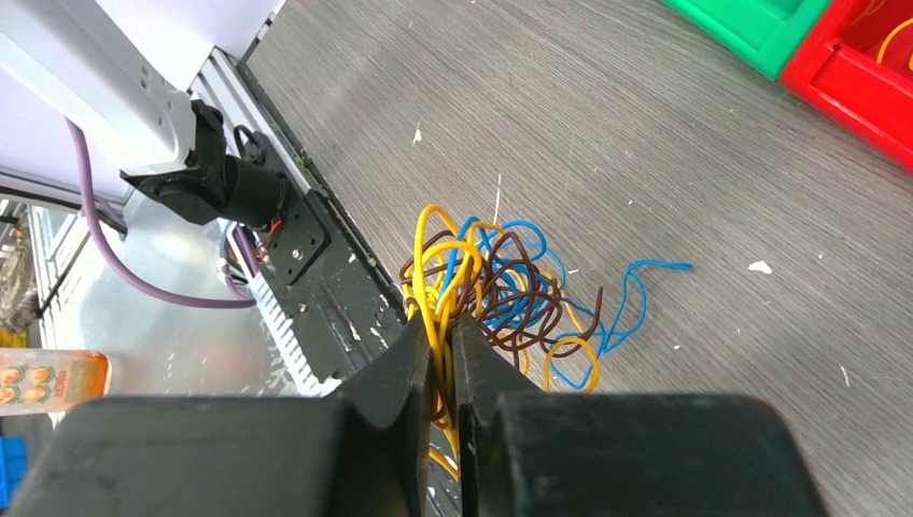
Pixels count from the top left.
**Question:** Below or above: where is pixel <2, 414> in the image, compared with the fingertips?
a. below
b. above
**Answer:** a. below

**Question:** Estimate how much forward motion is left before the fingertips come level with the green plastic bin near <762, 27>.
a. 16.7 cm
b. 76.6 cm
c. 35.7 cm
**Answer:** a. 16.7 cm

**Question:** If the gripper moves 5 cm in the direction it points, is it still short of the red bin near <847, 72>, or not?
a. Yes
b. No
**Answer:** a. Yes

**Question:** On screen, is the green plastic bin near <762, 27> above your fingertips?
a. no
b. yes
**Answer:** b. yes

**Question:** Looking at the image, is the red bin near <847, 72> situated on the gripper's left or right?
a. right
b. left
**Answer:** a. right

